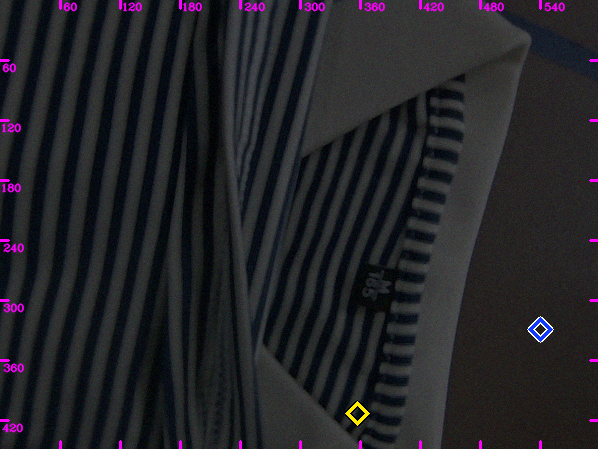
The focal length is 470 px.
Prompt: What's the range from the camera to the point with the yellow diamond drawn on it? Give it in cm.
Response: 15.2 centimetres

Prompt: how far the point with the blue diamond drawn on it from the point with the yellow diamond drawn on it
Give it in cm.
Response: 8.4 centimetres

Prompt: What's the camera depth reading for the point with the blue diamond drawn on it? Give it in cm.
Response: 18.4 centimetres

